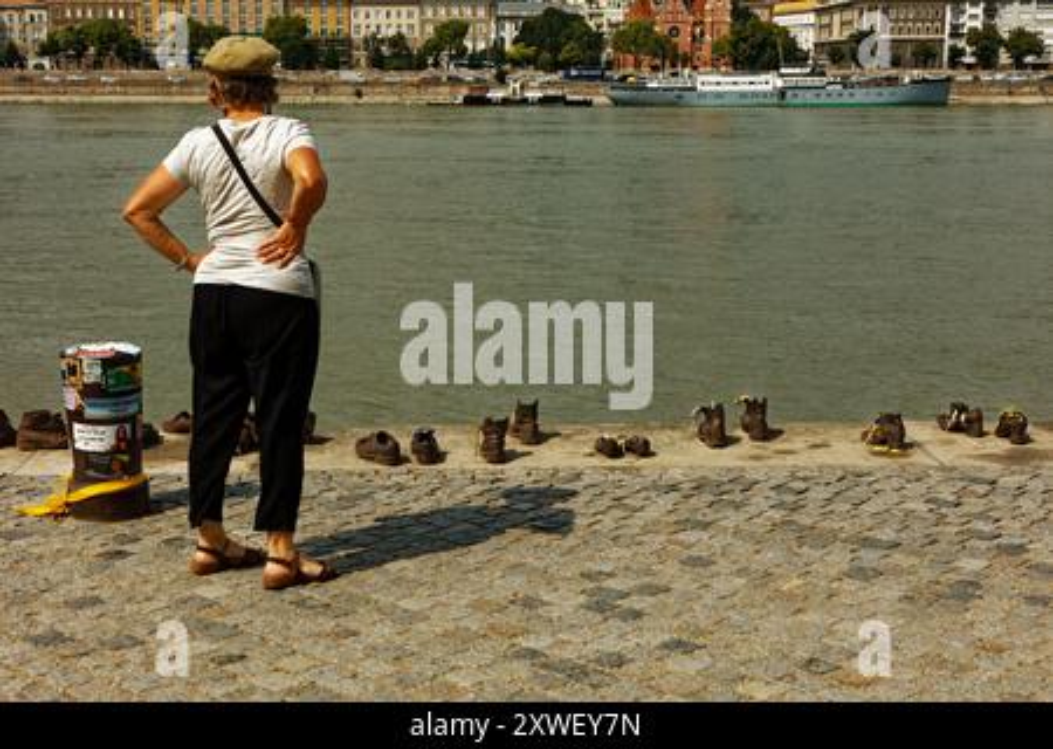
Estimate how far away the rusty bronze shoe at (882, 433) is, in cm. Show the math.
Edges: (860, 434), (906, 434)
True span parallel to the image plane ≈ 20.9 cm
Apparent span = 906 - 860 = 46 px
Focal length ≈ 1510 px
Depth = focal length × true span / apparent span = 1510 × 20.9 / 46 = 686.1 cm
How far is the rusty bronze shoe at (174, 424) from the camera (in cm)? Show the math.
Edges: (161, 424), (191, 424)
True span parallel to the image plane ≈ 14.4 cm
Apparent span = 191 - 161 = 30 px
Depth = focal length × true span / apparent span = 1510 × 14.4 / 30 = 724.8 cm
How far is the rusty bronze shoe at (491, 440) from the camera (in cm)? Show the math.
Edges: (493, 416), (492, 463)
True span parallel to the image plane ≈ 20.8 cm
Apparent span = √((493 - 492)² + (463 - 416)²) = 47 px
Depth = focal length × true span / apparent span = 1510 × 20.8 / 47 = 668.3 cm
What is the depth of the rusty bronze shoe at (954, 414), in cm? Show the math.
Edges: (936, 416), (965, 416)
True span parallel to the image plane ≈ 14.3 cm
Apparent span = 965 - 936 = 29 px
Depth = focal length × true span / apparent span = 1510 × 14.3 / 29 = 744.6 cm
